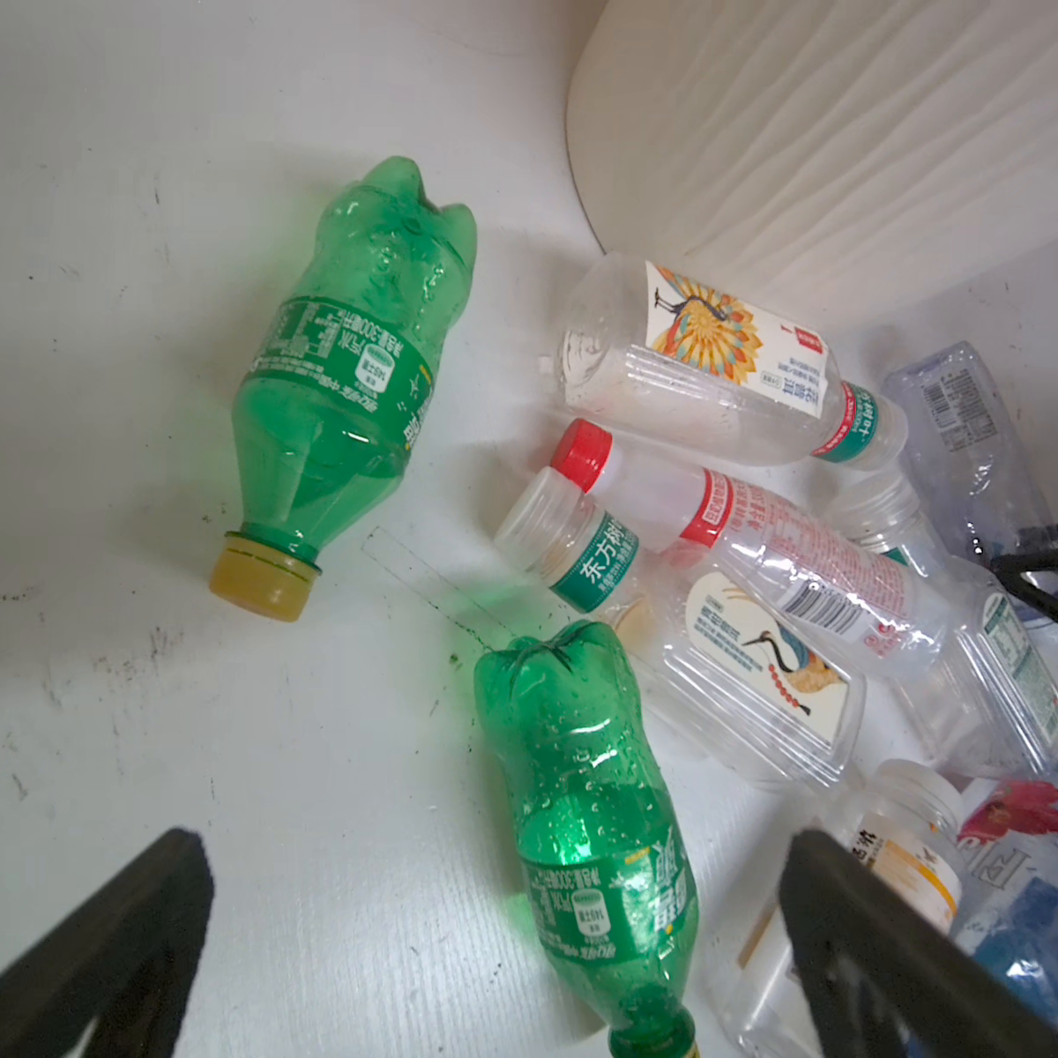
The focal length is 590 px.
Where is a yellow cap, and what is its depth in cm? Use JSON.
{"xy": [262, 578], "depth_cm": 18.2}
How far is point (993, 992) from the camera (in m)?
0.062
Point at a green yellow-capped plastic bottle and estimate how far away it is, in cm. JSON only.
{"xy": [338, 387], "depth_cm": 18.6}
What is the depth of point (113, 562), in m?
0.204
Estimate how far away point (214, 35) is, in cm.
25.5
